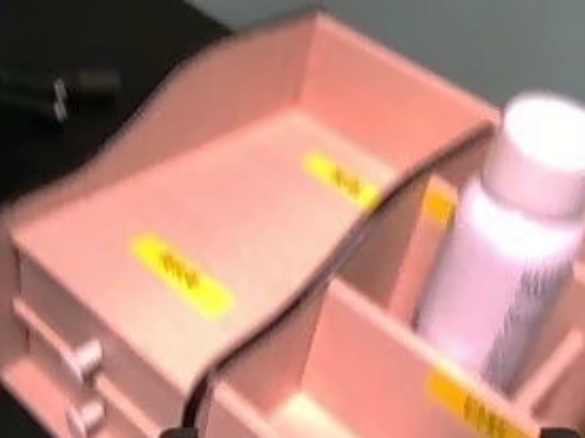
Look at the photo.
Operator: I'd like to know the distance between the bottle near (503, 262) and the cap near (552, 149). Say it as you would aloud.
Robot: four centimetres
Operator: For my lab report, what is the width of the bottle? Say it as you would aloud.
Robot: four centimetres
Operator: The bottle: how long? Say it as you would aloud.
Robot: ten centimetres
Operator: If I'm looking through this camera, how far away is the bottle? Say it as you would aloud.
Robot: twenty-six centimetres
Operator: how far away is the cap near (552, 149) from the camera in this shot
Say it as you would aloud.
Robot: twenty-five centimetres
